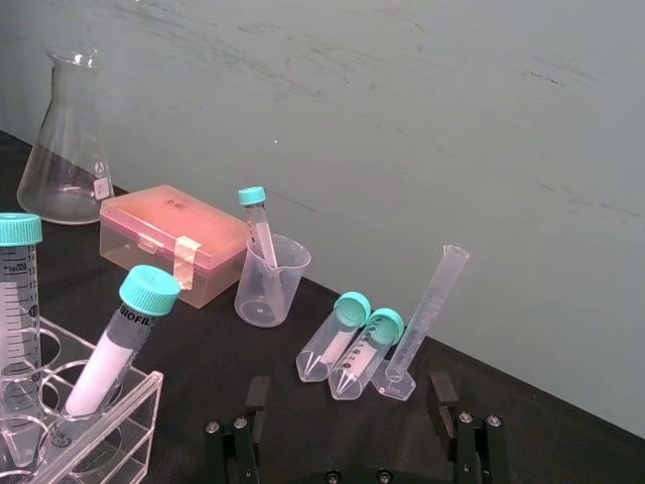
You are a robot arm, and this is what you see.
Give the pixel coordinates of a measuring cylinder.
(x=429, y=311)
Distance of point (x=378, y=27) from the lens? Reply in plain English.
Along the camera's viewing axis, point (x=378, y=27) is 579 mm out.
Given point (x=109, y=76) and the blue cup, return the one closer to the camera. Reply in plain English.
The camera can't see the blue cup from here.
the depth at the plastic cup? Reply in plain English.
The photo places the plastic cup at a depth of 337 mm.
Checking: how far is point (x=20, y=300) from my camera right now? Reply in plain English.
Judging by eye, point (x=20, y=300) is 172 mm from the camera.
